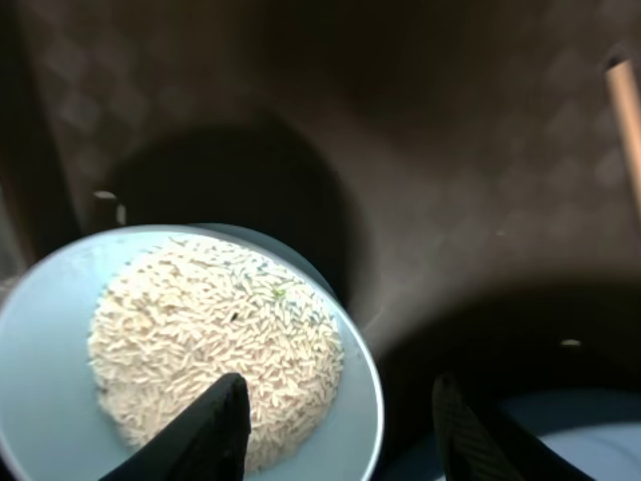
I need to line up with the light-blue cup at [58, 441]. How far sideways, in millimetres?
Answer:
left 95 millimetres
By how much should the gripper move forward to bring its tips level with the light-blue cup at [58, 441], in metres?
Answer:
approx. 0.029 metres
